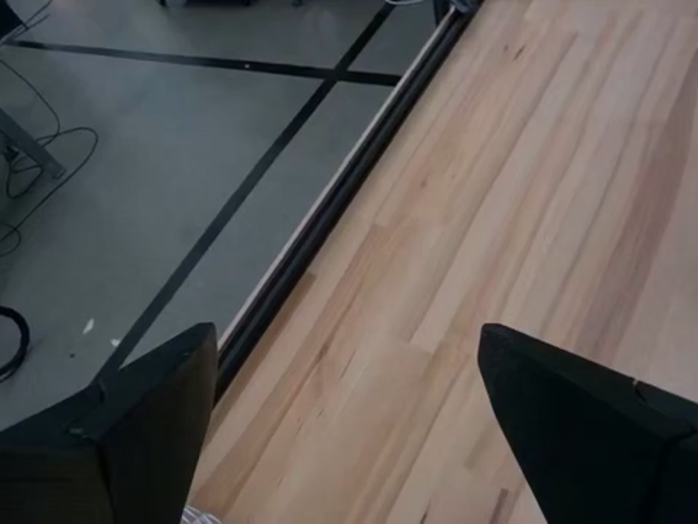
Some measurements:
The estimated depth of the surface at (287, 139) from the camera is 200 cm.
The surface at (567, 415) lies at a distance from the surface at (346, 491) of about 32 cm.
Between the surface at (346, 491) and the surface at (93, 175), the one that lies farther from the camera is the surface at (93, 175).
